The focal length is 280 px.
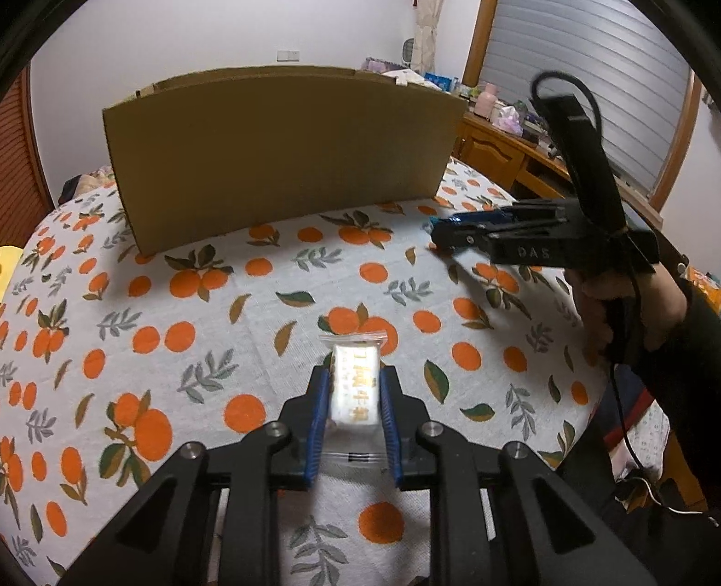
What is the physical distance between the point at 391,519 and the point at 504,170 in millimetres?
1481

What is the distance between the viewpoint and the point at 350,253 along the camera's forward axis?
214mm

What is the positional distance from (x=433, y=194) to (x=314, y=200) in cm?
14.6

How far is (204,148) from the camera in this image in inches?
5.80

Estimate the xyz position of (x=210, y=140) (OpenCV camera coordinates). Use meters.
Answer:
(-0.096, -0.100, 0.145)

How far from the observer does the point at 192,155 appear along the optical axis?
14.5 cm

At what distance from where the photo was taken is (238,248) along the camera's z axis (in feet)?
0.65

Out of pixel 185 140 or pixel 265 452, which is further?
pixel 185 140

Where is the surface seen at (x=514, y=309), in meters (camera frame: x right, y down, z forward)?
(0.125, 0.012, 0.205)

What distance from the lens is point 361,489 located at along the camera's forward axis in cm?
10.5

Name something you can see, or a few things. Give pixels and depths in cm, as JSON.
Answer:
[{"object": "orange-print tablecloth", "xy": [184, 291], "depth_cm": 16.2}]

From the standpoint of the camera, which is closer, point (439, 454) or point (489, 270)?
point (439, 454)

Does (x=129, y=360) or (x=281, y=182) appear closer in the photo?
(x=129, y=360)

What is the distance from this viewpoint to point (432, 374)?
15.4 cm

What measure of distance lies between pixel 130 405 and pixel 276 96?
0.666 feet

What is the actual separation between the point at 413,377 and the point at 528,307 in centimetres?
13.3

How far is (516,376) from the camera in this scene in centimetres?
16.1

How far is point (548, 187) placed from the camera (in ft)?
3.35
